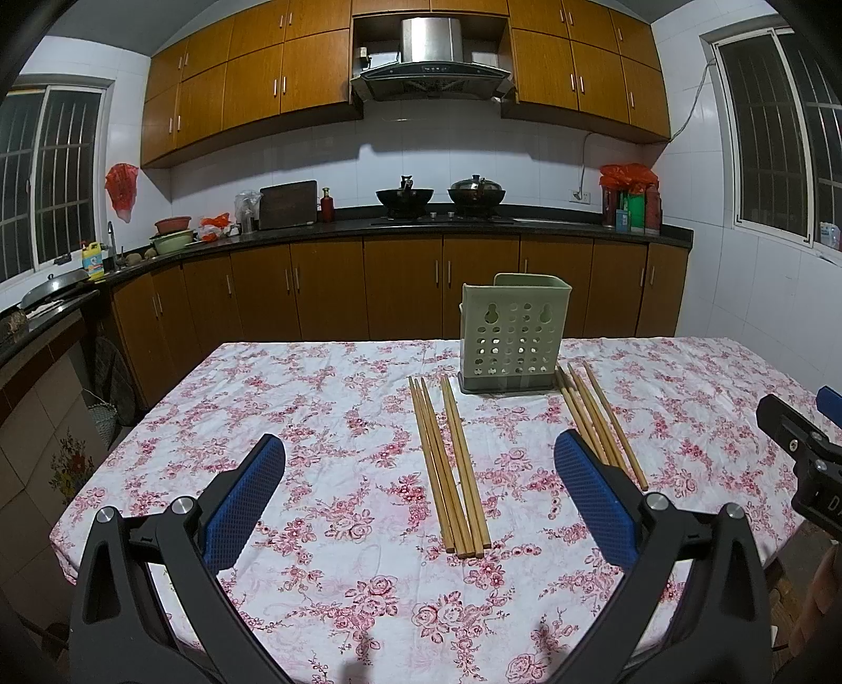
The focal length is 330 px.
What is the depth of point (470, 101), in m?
1.662
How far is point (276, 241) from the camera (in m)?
1.485
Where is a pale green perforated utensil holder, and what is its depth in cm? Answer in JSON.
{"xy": [514, 333], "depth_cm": 38.5}
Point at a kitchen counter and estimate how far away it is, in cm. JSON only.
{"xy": [421, 227], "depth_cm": 146.1}
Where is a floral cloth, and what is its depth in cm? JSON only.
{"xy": [327, 421], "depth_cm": 36.5}
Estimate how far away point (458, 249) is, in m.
1.510
